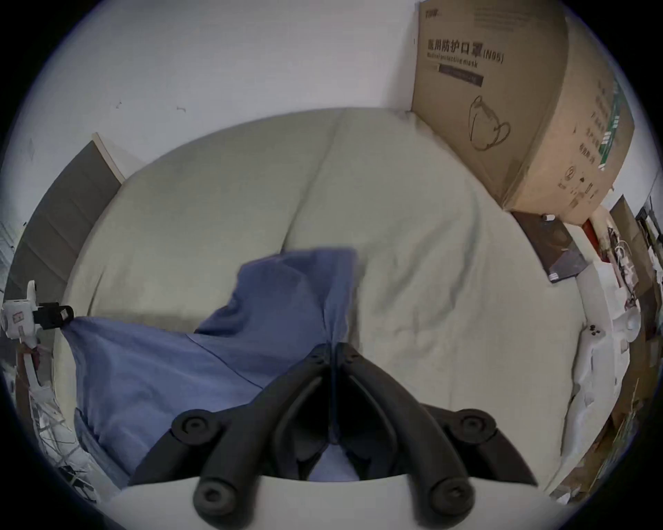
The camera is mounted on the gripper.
Depth reading at the point at (222, 371)?
Answer:
about 15.4 cm
Is the point at (214, 279) in excess of 10 cm from the lens? Answer yes or no.
Answer:
yes
Work out how much farther the point at (172, 209) lies from the camera than the point at (407, 372) does.
Answer:
about 16.0 cm
